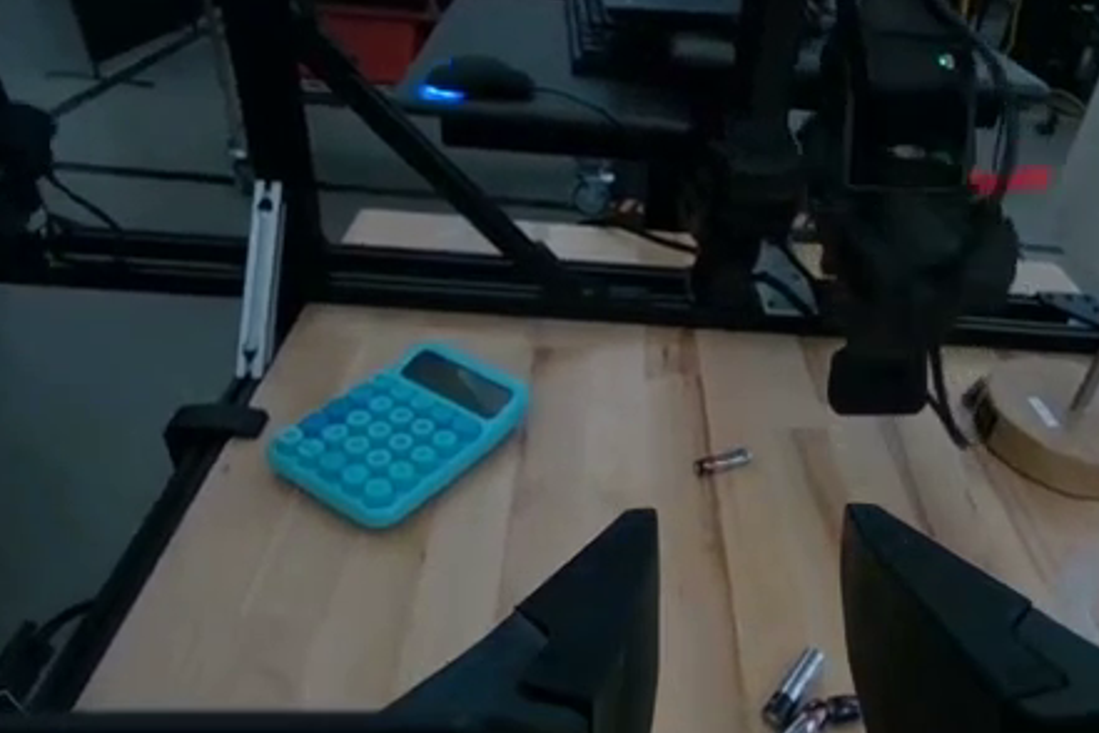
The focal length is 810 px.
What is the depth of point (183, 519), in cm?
48.8
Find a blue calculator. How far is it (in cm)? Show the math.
Location: (402, 432)
Endpoints: (308, 495), (505, 373)
Size in pixels = √((505 − 308)² + (495 − 373)²) = 232 px
Physical size ≈ 16.0 cm
Distance from the camera = focal length × physical size / size in pixels = 810 × 16.0 / 232 = 55.9 cm
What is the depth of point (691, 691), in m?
0.433
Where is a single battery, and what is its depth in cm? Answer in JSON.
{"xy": [718, 464], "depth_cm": 57.5}
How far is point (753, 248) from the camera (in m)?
0.698
